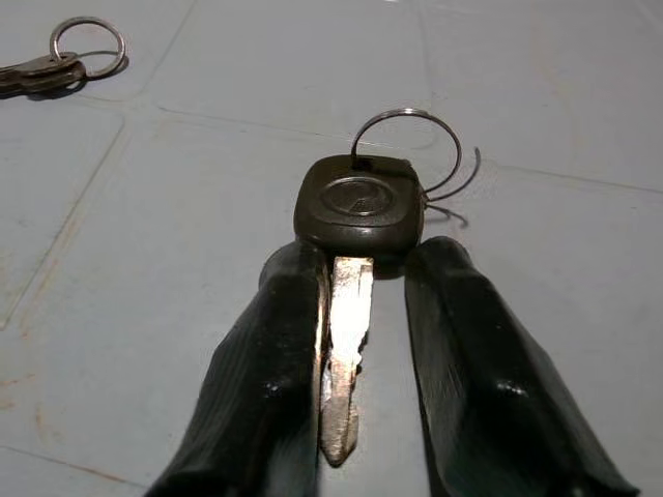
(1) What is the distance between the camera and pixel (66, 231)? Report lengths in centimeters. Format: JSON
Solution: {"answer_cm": 11}
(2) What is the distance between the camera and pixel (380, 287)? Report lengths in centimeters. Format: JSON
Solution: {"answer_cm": 11}
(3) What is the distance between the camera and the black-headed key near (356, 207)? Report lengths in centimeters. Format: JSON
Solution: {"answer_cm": 11}
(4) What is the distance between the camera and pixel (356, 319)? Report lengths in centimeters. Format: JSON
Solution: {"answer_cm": 10}
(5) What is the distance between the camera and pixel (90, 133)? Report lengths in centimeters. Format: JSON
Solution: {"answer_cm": 14}
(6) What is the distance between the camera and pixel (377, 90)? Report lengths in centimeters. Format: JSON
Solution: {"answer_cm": 16}
